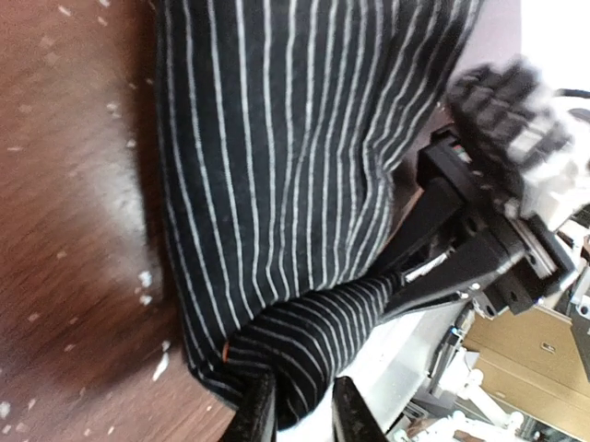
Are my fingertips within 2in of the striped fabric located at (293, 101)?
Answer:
No.
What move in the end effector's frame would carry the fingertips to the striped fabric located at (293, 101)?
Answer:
Left: 0.2in, then up: 3.3in, then forward: 1.0in.
